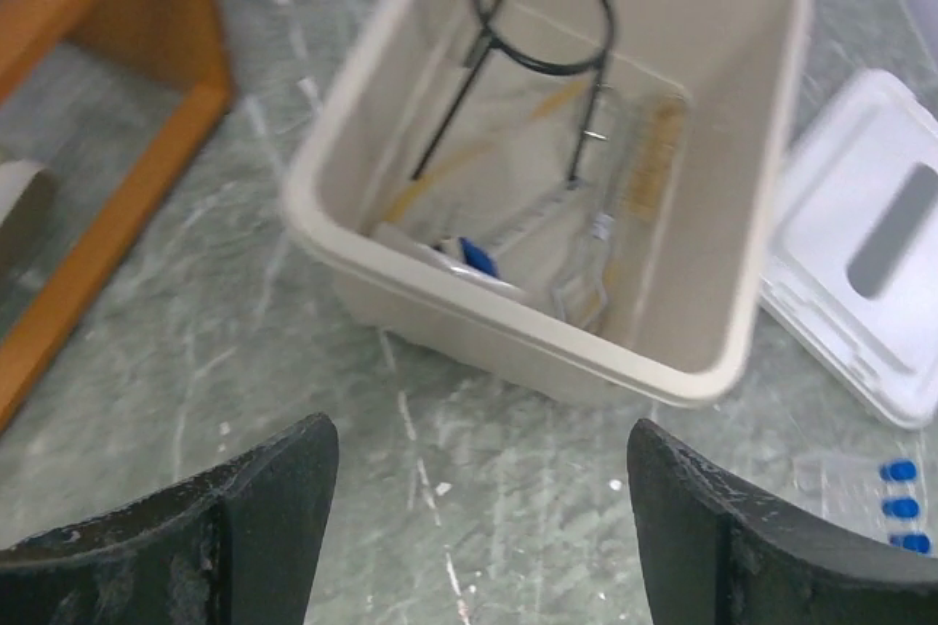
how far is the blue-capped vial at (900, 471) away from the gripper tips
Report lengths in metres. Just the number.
0.322
